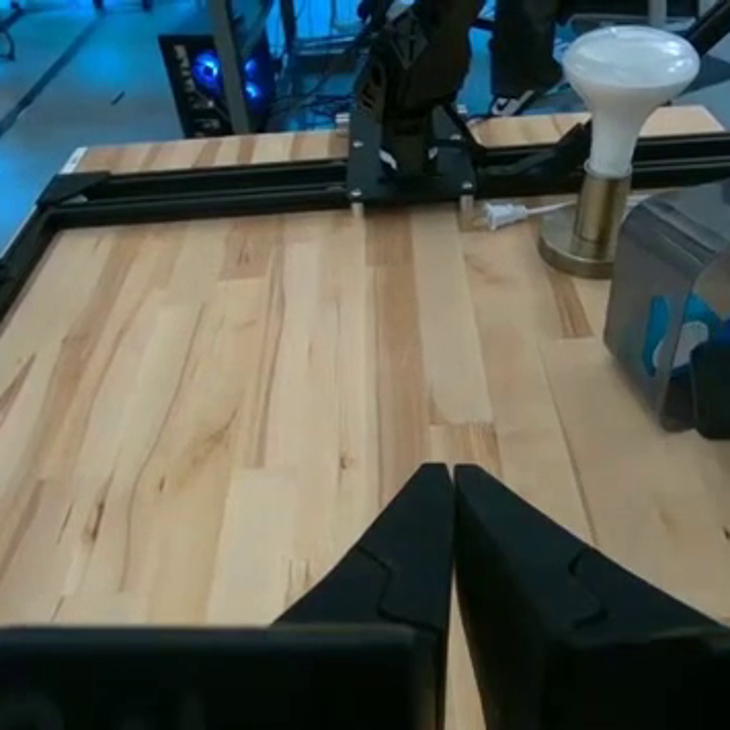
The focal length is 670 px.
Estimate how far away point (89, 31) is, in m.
3.991
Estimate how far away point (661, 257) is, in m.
0.397
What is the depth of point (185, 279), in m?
0.596
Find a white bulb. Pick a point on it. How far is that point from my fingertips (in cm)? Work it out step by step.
Where the fingertips would meet: pixel (453, 491), depth ~ 11.0 cm
White bulb: pixel (630, 64), depth ~ 46.0 cm
Ahead = object depth - fingertip depth = 46.0 - 11.0 = 35.0 cm
Right of the fingertips ~ 15.7 cm
Down from the fingertips ~ -23.6 cm
Straight-line distance = sqrt(ahead**2 + right**2 + down**2) = sqrt(35.0**2 + 15.7**2 + (-23.6)**2) = 45.0 cm
